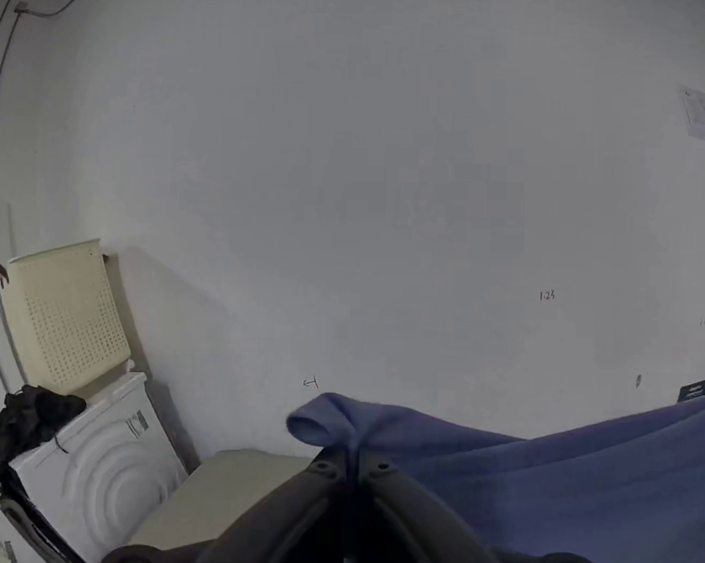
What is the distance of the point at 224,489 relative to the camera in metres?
0.715

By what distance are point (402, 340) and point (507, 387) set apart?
309 millimetres

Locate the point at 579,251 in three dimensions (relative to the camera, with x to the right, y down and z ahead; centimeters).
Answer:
(53.6, -8.9, 59.8)

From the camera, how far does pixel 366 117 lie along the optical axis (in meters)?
0.662

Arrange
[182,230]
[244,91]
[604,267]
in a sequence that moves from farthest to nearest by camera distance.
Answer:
[182,230] → [244,91] → [604,267]

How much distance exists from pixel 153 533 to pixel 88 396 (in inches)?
18.38

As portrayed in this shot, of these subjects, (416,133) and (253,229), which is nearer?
(416,133)

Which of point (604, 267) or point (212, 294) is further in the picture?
point (212, 294)

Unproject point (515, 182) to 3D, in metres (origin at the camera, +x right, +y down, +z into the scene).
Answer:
(0.365, -0.234, 0.612)

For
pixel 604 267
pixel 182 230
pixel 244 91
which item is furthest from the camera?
pixel 182 230

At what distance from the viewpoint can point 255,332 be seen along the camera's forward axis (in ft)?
2.761

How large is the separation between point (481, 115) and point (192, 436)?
1449 millimetres

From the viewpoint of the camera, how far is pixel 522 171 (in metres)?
0.602

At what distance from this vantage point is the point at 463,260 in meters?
0.674

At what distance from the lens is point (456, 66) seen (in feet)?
1.926

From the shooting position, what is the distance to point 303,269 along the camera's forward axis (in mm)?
770

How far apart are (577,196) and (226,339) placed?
3.383 feet

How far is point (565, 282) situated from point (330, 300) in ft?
1.918

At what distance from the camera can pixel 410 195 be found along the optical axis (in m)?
0.676

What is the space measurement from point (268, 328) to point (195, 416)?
21.91 inches

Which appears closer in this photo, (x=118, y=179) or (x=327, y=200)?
(x=327, y=200)

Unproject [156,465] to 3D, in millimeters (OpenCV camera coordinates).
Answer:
(-695, 618, 790)

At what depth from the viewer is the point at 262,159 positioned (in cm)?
73.9
